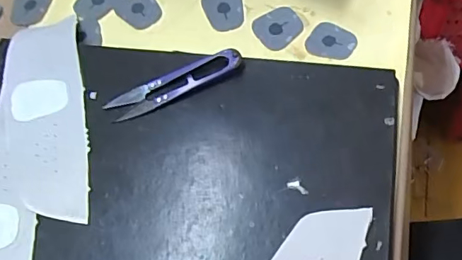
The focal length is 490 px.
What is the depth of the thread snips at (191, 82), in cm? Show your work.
Edge pixels: (106, 109), (234, 49)
Actual size ≈ 10.2 cm
Size in the image = √((234 − 106)² + (109 − 49)²) = 141 px
Distance = focal length × actual size ÷ size in the image = 490 × 10.2 ÷ 141 = 35.4 cm
